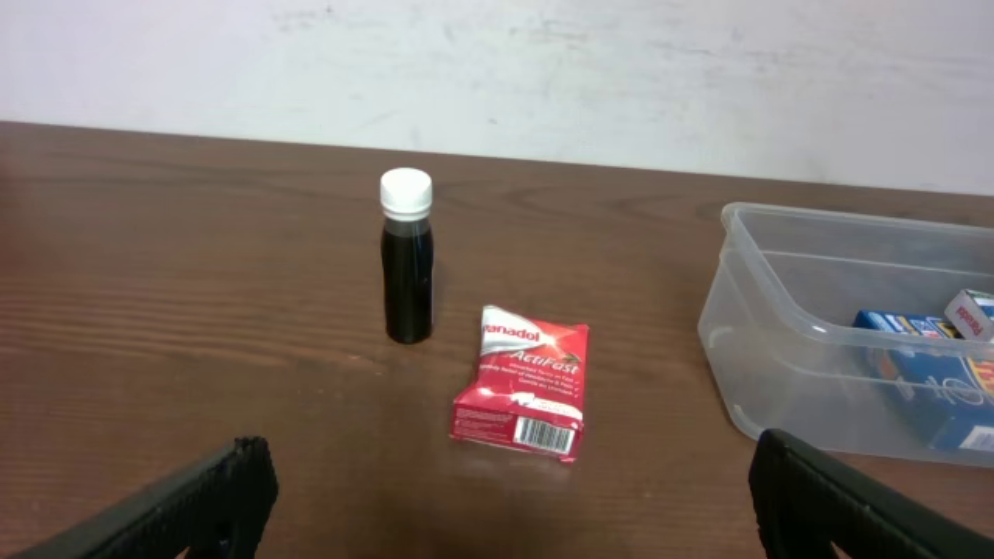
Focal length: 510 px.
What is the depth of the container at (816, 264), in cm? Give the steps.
Real size ≈ 14.7 cm
Edge pixels: (840, 448), (864, 217)
Size in pixels = √((864 - 840)² + (448 - 217)²) = 232 px
Depth = focal length × real size / size in pixels = 510 × 14.7 / 232 = 32.3 cm
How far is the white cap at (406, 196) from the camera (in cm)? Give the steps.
Real size ≈ 3.1 cm
Edge pixels: (406, 168), (406, 221)
Size in pixels = 221 - 168 = 53 px
Depth = focal length × real size / size in pixels = 510 × 3.1 / 53 = 29.8 cm
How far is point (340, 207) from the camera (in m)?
0.46
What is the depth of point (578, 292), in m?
0.40
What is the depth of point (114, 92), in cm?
51.5
